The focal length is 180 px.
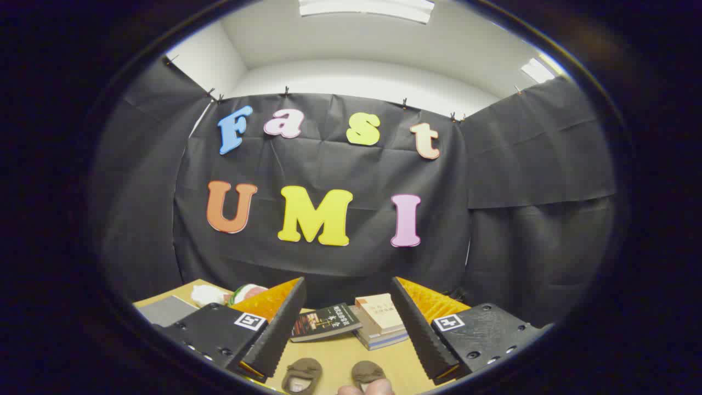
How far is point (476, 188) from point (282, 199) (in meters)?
1.105

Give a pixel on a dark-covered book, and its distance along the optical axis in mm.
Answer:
(325, 321), 463 mm

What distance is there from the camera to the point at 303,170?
0.860m

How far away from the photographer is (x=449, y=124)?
1.054 m

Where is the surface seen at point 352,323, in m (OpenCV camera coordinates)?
(-0.012, 0.462, 0.439)

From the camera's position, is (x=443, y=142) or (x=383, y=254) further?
(x=443, y=142)

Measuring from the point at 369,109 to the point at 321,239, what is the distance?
3.080 feet

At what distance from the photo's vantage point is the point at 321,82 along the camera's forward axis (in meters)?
1.008

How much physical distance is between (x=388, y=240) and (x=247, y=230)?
72.2 cm

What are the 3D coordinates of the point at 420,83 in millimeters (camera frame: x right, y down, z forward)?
(566, -1167, 1128)

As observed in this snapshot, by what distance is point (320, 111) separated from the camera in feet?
3.100

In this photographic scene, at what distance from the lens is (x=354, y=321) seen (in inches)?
17.55

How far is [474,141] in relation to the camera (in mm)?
924

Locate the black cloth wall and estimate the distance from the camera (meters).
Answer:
[328, 263], 0.791 meters

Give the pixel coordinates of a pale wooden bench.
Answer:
[343, 356]

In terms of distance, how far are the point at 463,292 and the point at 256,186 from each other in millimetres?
1378

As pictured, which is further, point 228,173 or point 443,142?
point 443,142

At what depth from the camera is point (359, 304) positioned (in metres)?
0.577

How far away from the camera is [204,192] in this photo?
75.9 centimetres

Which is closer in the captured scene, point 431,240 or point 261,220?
point 261,220
